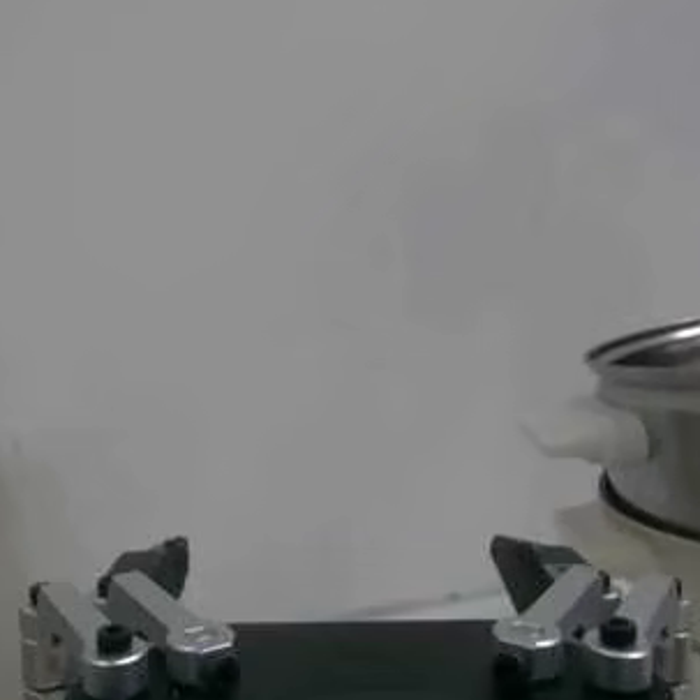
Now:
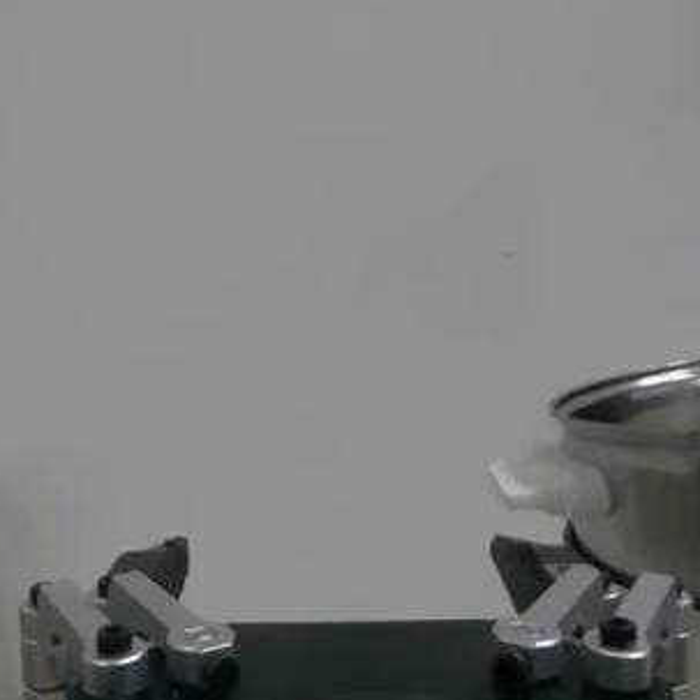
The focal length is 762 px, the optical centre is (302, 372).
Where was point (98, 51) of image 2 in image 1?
[114, 15]
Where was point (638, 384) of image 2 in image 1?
[676, 336]
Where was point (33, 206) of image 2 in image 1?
[53, 174]
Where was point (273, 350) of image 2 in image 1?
[297, 314]
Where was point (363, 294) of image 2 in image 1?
[386, 256]
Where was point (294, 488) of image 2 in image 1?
[320, 452]
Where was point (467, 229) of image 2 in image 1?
[491, 188]
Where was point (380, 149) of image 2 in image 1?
[401, 107]
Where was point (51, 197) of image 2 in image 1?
[71, 164]
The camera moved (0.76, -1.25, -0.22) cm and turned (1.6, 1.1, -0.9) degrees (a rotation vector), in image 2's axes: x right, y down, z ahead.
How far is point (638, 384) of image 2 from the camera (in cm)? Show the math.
Match in image 1: (676, 336)
Lens distortion: small
Without the rotation = (676, 336) rotated by (-1.6, -1.1, 0.9) degrees = (658, 363)
Parallax in y = 363 − 384 = -21 px
Pixels from centre = 363 − 372 = -9 px
Depth = (focal length × move down − pixels from centre × move ahead) / parallax = (762 × (-1.25) − (-9) × (-0.22)) / (-21) = (-952.5 − 1.98) / (-21) = -954.48 / (-21) = 45.5 cm
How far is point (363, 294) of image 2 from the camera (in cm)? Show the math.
Match in image 1: (386, 256)
Lens distortion: small
Without the rotation = (386, 256) rotated by (-1.6, -1.1, 0.9) degrees = (373, 279)
Parallax in y = 279 − 294 = -15 px
Pixels from centre = 279 − 372 = -93 px
Depth = (focal length × move down − pixels from centre × move ahead) / parallax = (762 × (-1.25) − (-93) × (-0.22)) / (-15) = (-952.5 − 20.46) / (-15) = -972.96 / (-15) = 64.9 cm
